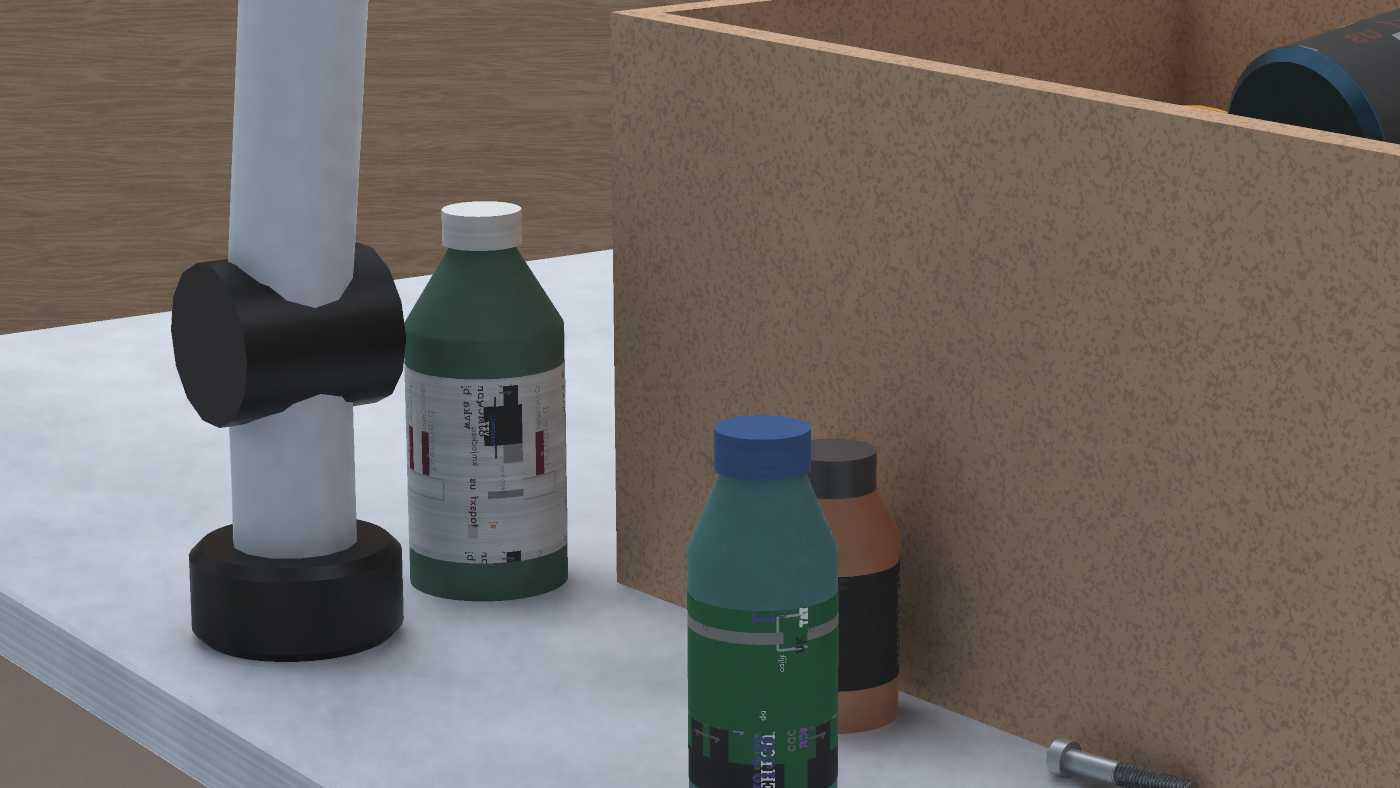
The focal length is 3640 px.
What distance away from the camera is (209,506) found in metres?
1.504

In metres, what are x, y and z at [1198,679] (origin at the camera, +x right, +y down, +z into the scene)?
(0.157, 0.090, 1.148)

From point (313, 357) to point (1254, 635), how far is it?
0.358 metres

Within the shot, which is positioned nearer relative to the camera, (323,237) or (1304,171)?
(1304,171)

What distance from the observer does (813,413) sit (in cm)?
128.4

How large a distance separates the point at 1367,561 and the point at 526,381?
385 millimetres

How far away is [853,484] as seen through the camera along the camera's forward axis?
1214 mm

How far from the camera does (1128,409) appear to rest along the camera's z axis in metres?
1.155

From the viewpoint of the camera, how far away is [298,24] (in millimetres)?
1245

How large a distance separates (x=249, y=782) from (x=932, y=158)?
312 mm

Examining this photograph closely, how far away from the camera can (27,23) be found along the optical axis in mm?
4347

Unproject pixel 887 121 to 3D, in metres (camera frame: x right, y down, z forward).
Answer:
(0.063, -0.092, 1.227)

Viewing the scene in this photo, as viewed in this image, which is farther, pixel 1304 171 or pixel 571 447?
pixel 571 447

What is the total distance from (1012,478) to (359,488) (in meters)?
0.409

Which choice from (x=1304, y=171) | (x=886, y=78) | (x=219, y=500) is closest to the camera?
(x=1304, y=171)

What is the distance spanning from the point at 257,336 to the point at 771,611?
0.842 feet

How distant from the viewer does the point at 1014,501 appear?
1205 mm

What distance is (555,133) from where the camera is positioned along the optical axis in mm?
4368

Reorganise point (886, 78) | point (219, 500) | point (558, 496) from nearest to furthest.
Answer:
point (886, 78)
point (558, 496)
point (219, 500)

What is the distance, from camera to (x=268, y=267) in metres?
1.279

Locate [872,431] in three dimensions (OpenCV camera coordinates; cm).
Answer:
(6.0, 1.3, 125.9)

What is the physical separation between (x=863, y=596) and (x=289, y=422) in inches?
8.80
